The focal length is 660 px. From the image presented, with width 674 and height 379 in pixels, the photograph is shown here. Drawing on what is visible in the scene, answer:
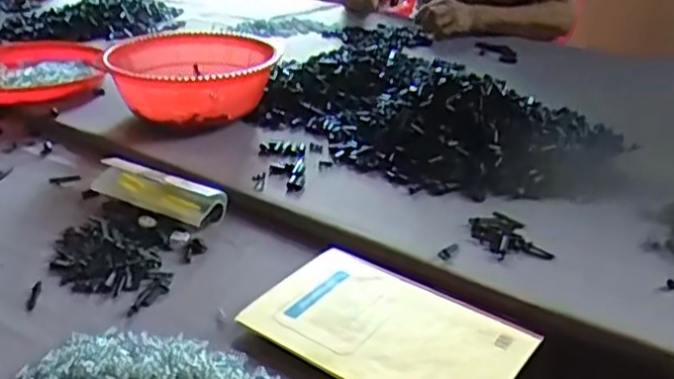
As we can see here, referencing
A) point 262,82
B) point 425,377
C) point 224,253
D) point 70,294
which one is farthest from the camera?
point 262,82

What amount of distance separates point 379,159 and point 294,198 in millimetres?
136

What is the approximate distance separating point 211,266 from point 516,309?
284mm

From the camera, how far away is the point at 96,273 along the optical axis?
0.605m

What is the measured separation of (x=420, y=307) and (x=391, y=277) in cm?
4.5

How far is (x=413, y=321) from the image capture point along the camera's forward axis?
21.53 inches

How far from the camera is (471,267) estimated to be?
61.8 centimetres

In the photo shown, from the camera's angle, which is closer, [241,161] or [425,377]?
[425,377]

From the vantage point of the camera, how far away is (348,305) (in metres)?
0.561

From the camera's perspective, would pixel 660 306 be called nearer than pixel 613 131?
Yes

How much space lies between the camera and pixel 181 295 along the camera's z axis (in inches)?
23.11

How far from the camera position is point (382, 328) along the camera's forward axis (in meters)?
0.532

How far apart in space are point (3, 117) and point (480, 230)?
0.704 metres

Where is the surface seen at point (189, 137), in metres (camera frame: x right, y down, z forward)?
(-0.190, -0.068, 0.850)

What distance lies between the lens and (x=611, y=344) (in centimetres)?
53.8

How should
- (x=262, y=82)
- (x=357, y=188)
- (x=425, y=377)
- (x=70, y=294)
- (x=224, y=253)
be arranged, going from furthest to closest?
(x=262, y=82), (x=357, y=188), (x=224, y=253), (x=70, y=294), (x=425, y=377)

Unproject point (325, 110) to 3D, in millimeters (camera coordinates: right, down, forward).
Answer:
(-17, -113, 950)

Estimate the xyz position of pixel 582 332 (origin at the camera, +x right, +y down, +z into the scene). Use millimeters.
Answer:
(199, 116, 543)

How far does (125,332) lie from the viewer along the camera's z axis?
1.748 feet

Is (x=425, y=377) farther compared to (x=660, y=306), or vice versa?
(x=660, y=306)

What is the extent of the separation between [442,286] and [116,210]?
36.5 cm

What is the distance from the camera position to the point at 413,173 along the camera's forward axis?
0.771m

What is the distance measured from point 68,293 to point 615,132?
2.521ft
